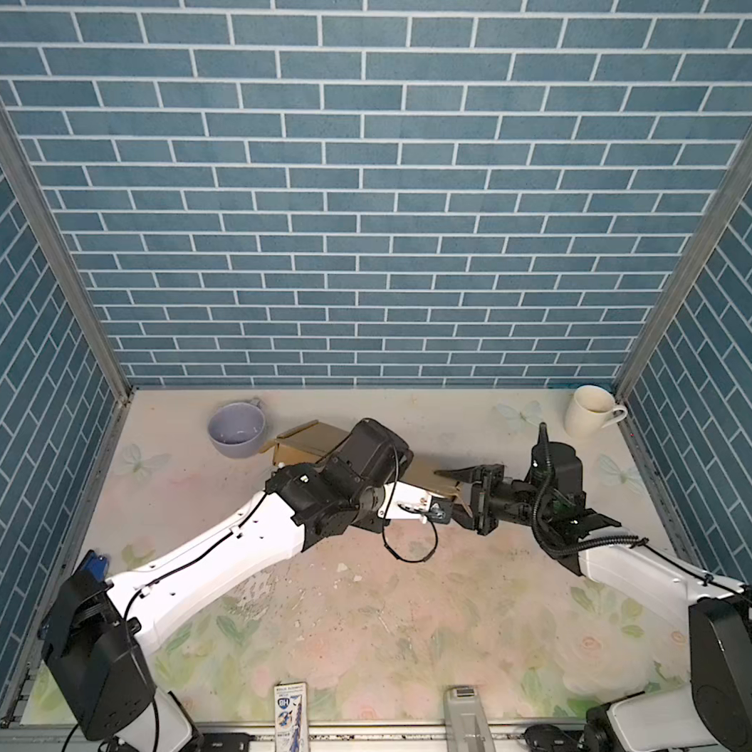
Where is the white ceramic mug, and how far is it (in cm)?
(590, 409), 109.2 cm
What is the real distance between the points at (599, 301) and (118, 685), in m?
1.09
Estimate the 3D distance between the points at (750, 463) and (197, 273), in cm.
105.7
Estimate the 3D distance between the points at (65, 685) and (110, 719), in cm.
4.8
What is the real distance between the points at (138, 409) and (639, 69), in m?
1.13
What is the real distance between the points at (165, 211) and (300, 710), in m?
0.87
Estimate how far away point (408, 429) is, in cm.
117.5
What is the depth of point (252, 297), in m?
1.08
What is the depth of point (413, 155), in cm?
87.2
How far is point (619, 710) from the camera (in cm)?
63.8
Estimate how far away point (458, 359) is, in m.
1.22
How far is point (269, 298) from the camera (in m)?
1.09
